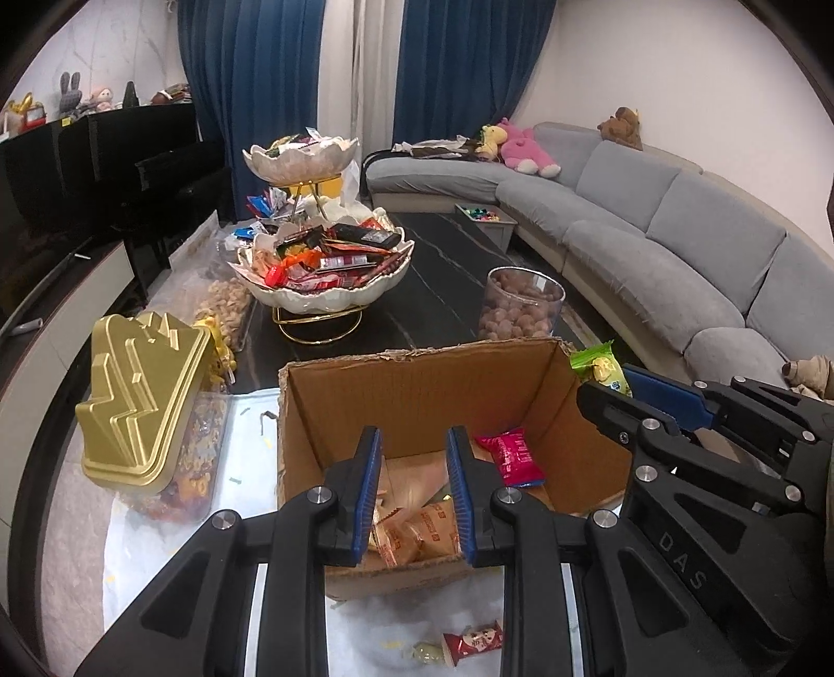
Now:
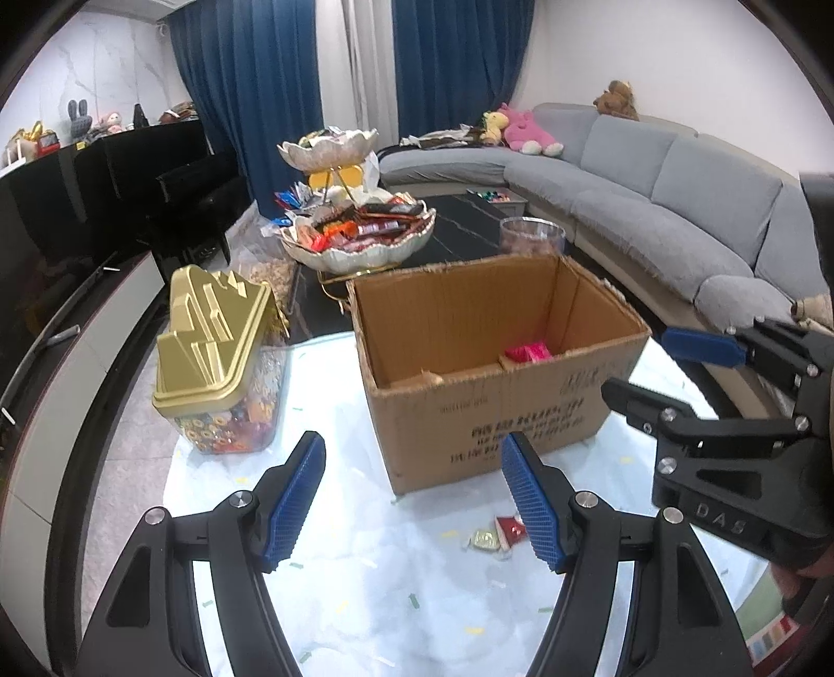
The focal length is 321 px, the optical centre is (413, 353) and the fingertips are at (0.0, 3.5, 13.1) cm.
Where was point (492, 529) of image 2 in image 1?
[438, 645]
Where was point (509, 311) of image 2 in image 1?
[486, 398]
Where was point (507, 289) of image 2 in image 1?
[487, 376]
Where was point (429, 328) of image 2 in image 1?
[383, 417]
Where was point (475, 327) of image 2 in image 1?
[441, 416]
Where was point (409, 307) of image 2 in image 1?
[359, 396]
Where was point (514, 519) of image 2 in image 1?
[462, 639]
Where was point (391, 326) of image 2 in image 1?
[337, 414]
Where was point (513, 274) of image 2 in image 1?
[495, 362]
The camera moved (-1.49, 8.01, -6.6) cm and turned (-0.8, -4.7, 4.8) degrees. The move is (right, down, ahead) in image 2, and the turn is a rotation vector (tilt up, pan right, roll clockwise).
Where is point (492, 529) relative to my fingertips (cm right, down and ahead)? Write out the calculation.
Match in image 1: (438, 645)
Lens distortion: too large to triangulate
Depth ≈ 25.2 cm
Right of the camera ≈ 7.2 cm
Down from the camera ≈ 15.9 cm
Offset = (right, down, depth) − fingertips = (7.2, 15.9, 25.2) − (0.0, 3.5, 13.1) = (7.2, 12.4, 12.1) cm
If I closed now, would that point be between the fingertips? no
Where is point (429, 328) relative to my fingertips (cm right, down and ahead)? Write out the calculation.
Match in image 1: (383, 417)
Lens distortion: small
Without the rotation = (383, 417) rotated by (0.8, 4.7, -4.8) degrees = (415, 413)
Parallax in y = 413 − 328 = 85 px
Pixels from centre = 413 − 353 = 60 px
Depth = (focal length × move down − pixels from centre × move ahead) ÷ parallax = (321 × 8.01 − 60 × (-6.6)) ÷ 85 = (2571.21 − (-396)) ÷ 85 = 2967.21 ÷ 85 = 34.9 cm
Right of the camera = (x − centre x) × depth ÷ focal length = (429 − 413) × 34.9 ÷ 321 = 1.7 cm
Down from the camera = (y − centre y) × depth ÷ focal length = (328 − 353) × 34.9 ÷ 321 = -2.7 cm
Offset = (right, down, depth) − fingertips = (1.7, -2.7, 34.9) − (0.0, 3.5, 13.1) = (1.7, -6.2, 21.8) cm
If I closed now, would that point be between the fingertips? no
